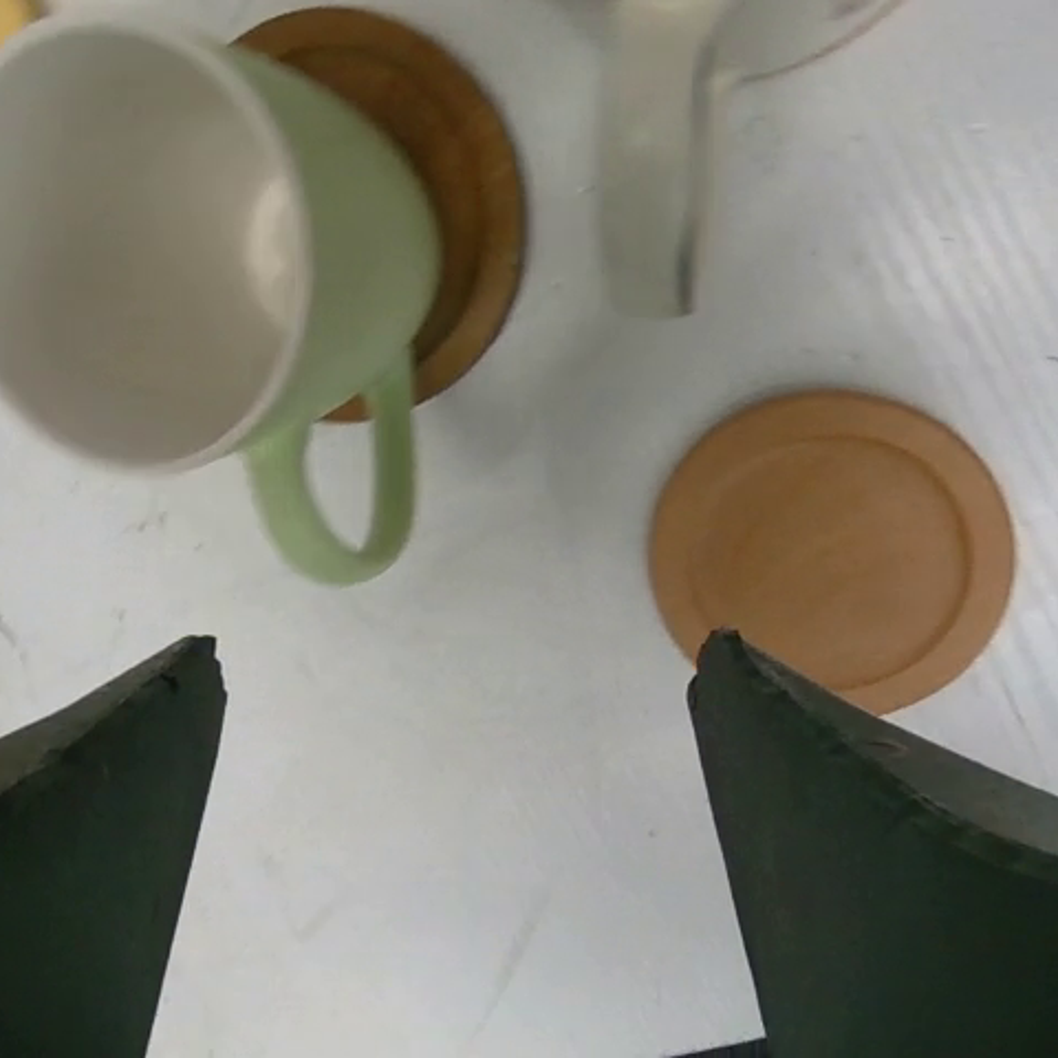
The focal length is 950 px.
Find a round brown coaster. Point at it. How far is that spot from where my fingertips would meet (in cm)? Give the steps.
Where the fingertips would meet: pixel (456, 651), depth: about 14.9 cm
Round brown coaster: pixel (829, 523), depth: about 24.8 cm
Forward = object depth - fingertip depth = 24.8 - 14.9 = 9.9 cm
Right of the fingertips: about 9.7 cm
Down from the fingertips: about -2.1 cm
Distance = sqrt(forward^2 + right^2 + down^2) = sqrt(9.9^2 + 9.7^2 + (-2.1)^2) = 14.0 cm
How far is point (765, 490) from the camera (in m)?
0.252
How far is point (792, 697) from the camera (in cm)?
11.1
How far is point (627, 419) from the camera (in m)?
0.261
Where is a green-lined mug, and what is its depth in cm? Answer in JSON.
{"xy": [179, 247], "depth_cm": 24.4}
